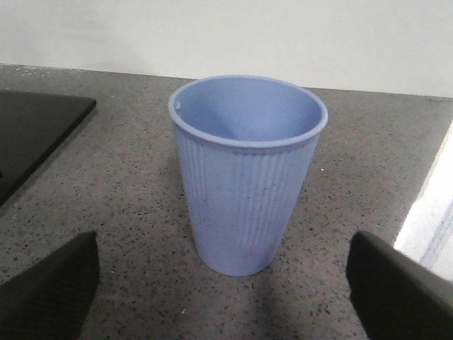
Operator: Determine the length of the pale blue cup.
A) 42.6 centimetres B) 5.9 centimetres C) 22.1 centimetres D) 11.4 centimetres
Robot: D)
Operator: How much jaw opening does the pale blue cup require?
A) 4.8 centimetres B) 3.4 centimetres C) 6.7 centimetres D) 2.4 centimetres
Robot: C)
